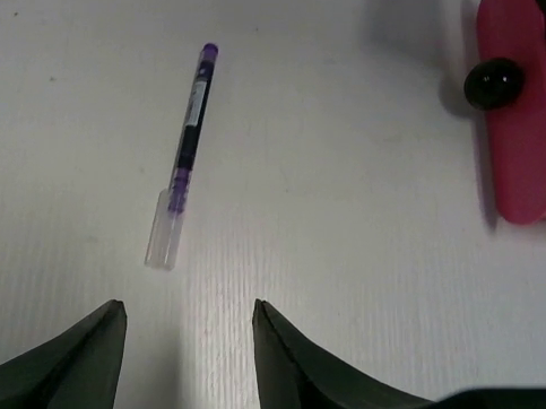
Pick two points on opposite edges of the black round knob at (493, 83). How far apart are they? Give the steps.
Physical size ≈ 3.0 cm
Edge pixels: (486, 61), (502, 107)
Apparent size = √((502 - 486)² + (107 - 61)²) = 49 px
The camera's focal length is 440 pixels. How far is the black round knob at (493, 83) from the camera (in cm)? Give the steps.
Distance = focal length × physical size / apparent size = 440 × 3.0 / 49 = 26.9 cm
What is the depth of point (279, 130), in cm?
26.9
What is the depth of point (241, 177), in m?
0.258
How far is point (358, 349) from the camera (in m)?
0.245
